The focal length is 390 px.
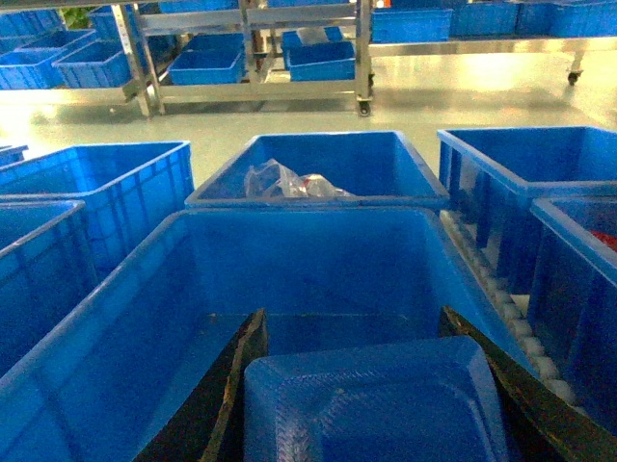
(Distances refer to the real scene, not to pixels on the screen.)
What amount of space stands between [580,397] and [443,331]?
40.7 cm

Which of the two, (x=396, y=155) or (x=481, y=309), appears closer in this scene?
(x=481, y=309)

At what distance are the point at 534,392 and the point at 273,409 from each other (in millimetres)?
45

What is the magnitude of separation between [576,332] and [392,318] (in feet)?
0.673

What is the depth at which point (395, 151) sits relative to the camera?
86.9 cm

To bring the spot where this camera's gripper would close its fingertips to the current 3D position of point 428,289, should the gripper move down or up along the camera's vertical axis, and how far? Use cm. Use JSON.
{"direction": "down", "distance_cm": 3.3}

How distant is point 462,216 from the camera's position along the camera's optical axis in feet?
2.561

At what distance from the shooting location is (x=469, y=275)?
1.061ft

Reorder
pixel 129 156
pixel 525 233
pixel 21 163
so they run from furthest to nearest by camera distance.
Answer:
pixel 129 156 → pixel 21 163 → pixel 525 233

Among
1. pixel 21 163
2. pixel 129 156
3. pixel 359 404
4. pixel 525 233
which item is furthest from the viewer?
pixel 129 156

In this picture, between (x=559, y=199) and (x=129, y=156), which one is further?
(x=129, y=156)

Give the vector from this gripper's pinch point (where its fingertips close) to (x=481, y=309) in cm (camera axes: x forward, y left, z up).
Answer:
(17.9, -11.0, -3.0)

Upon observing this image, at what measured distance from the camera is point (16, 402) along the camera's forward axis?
23.0 centimetres

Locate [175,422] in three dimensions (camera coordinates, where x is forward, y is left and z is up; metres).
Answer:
(0.062, 0.023, -0.030)

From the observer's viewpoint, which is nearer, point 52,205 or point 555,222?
point 555,222

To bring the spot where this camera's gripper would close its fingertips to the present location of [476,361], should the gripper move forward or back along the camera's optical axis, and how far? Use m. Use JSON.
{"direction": "back", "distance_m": 0.030}

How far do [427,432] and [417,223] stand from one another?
0.411 metres

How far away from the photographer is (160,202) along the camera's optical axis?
0.797m

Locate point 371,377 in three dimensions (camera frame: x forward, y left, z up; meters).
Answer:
(0.063, -0.009, -0.023)

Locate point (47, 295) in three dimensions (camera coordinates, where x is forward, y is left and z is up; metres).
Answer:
(0.466, 0.327, -0.070)

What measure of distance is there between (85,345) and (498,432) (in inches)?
12.27

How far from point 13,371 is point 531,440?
289mm

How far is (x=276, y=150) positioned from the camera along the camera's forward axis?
3.049 feet

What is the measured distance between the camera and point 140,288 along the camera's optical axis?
375 mm

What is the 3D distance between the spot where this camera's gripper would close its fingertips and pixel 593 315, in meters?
0.370

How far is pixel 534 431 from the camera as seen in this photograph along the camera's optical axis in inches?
2.40

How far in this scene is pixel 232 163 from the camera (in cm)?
71.6
